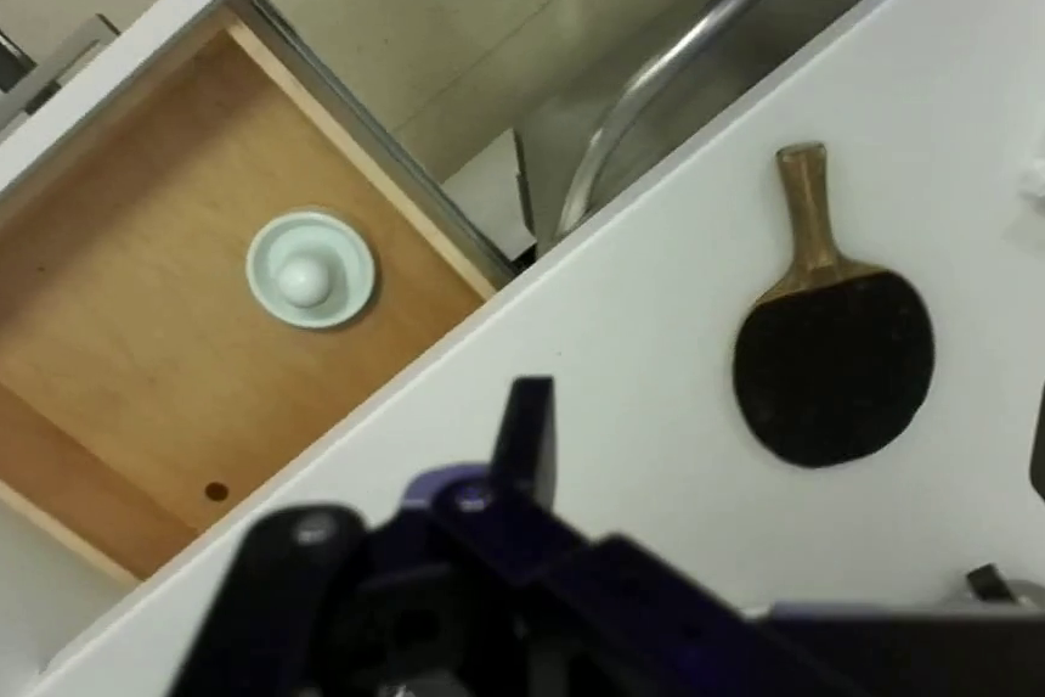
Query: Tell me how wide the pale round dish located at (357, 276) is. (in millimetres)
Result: 103 mm
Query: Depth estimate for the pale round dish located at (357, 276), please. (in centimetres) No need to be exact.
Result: 75 cm
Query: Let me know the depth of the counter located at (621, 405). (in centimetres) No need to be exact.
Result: 67 cm
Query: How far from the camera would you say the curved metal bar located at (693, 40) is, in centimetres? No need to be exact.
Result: 68 cm
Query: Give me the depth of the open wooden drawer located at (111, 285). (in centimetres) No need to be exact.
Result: 72 cm
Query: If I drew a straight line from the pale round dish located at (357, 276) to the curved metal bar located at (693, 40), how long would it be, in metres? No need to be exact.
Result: 0.33 m
